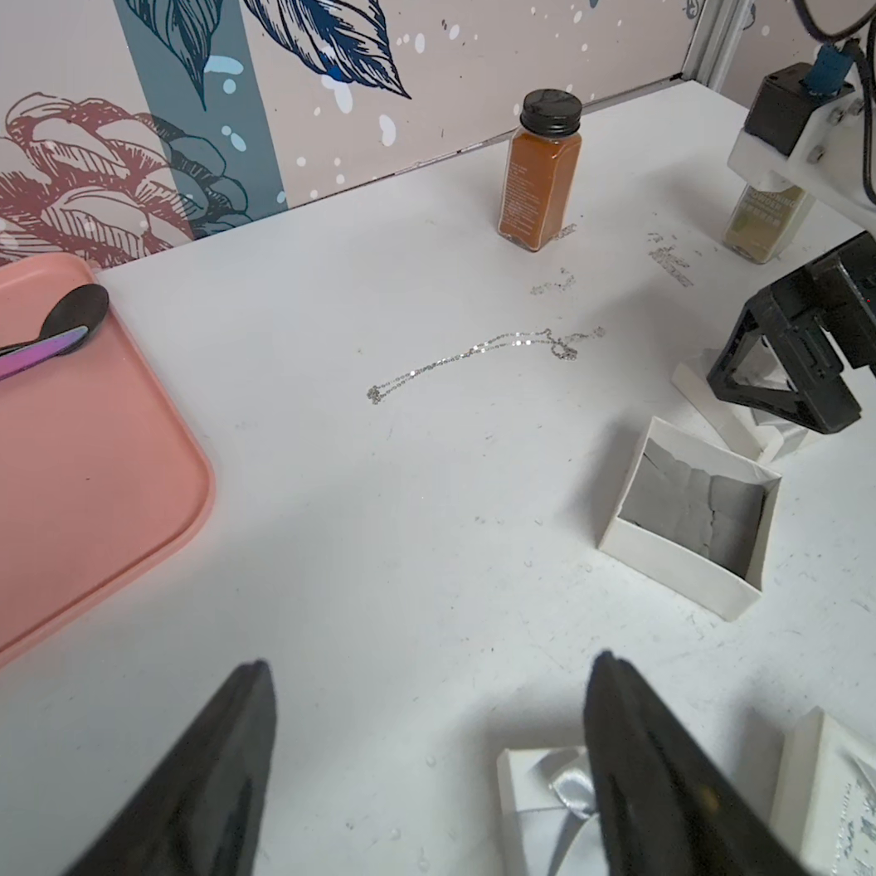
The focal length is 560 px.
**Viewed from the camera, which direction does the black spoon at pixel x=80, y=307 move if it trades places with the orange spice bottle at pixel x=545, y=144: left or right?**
right

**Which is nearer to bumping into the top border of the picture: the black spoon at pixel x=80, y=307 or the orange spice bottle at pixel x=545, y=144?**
the orange spice bottle

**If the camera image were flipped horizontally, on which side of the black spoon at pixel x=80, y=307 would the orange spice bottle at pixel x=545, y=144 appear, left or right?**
left

